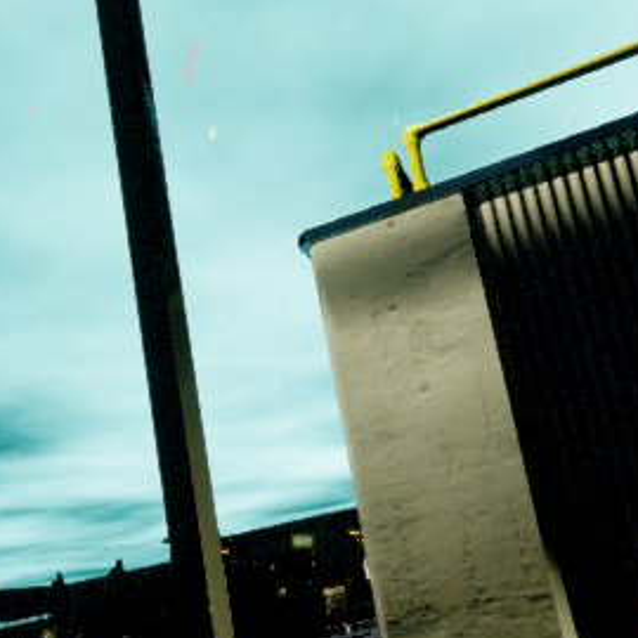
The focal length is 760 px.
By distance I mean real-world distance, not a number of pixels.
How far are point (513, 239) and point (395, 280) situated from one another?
0.70 metres

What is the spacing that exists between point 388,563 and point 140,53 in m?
3.11

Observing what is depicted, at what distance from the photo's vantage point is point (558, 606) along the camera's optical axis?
3.49 m

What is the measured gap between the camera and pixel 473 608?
11.9 feet

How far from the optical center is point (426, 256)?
14.1 ft

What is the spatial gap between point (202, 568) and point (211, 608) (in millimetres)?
191

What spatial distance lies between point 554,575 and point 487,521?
425 millimetres

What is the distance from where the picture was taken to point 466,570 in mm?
3707

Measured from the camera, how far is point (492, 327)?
4022 millimetres

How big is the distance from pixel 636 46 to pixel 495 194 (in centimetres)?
159

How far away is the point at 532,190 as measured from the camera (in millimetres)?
4365

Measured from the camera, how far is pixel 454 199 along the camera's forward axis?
4310 millimetres

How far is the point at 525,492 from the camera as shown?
3.70 m

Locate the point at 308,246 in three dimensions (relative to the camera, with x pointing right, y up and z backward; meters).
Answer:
(-0.04, 0.39, -4.61)

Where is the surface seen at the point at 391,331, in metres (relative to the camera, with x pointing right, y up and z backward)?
(0.42, -0.10, -4.24)

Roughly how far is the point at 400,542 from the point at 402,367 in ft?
3.14

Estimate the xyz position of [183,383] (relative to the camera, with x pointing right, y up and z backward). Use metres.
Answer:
(-0.66, -0.35, -3.81)

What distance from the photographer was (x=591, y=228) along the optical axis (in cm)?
417
